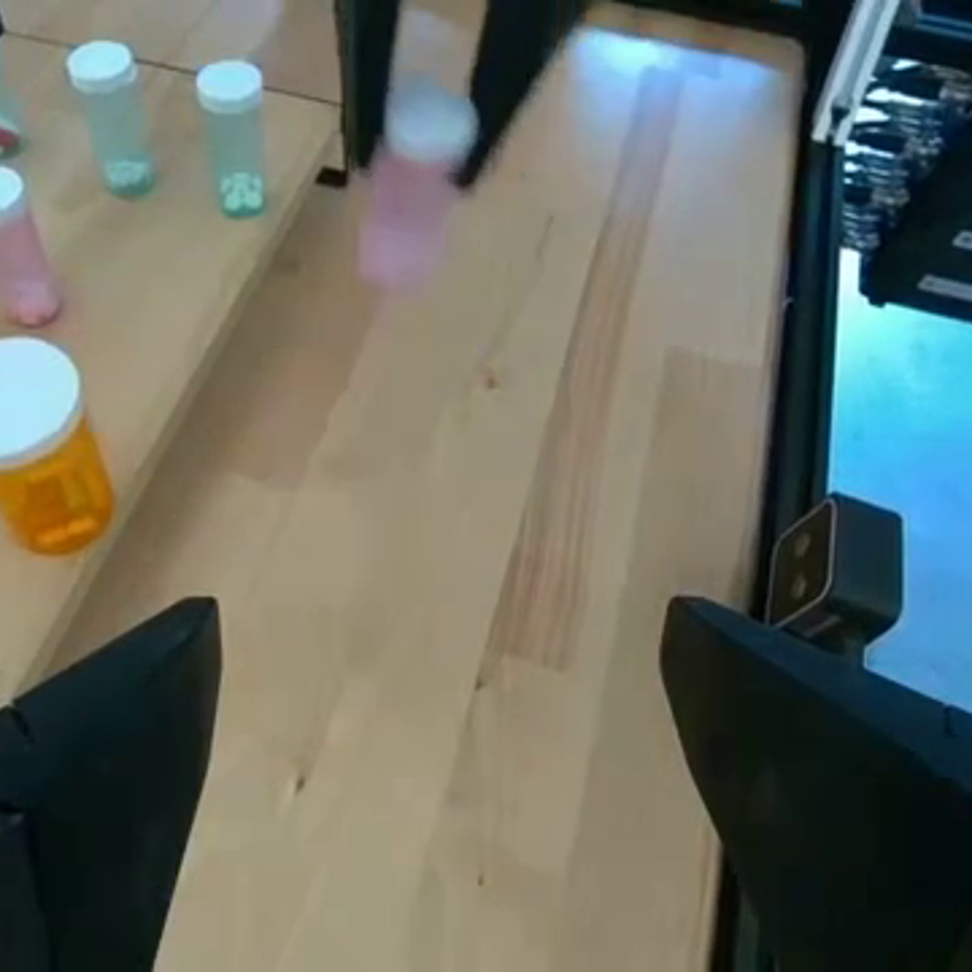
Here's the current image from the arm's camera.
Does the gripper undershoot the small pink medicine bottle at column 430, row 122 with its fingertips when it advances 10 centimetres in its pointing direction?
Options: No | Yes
Yes
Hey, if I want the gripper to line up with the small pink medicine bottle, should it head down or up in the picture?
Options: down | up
up
